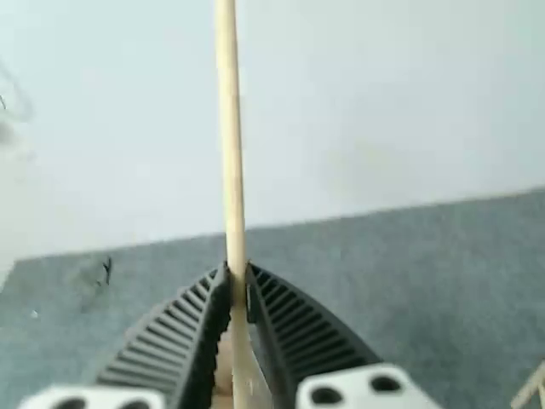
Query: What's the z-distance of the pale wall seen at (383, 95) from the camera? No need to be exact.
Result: Looks like 17 inches.
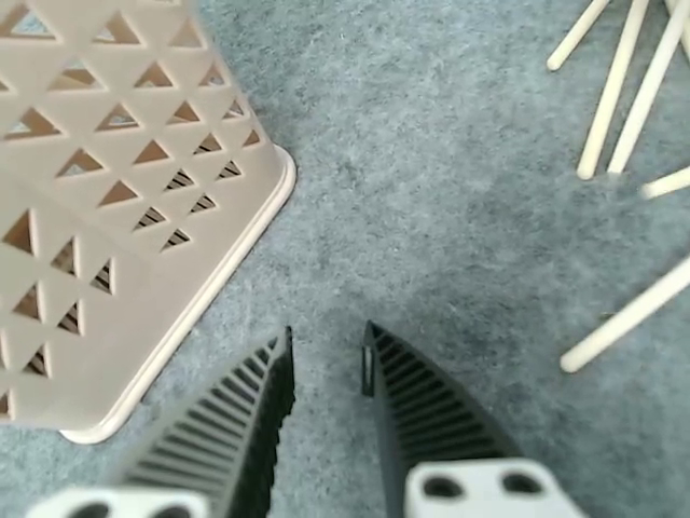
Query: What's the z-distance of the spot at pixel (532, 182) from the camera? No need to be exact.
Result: Looks like 7 inches.
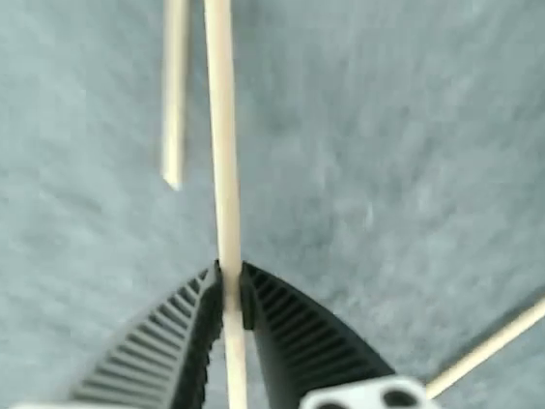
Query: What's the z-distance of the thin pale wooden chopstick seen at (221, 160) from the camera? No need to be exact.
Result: Looks like 5 inches.
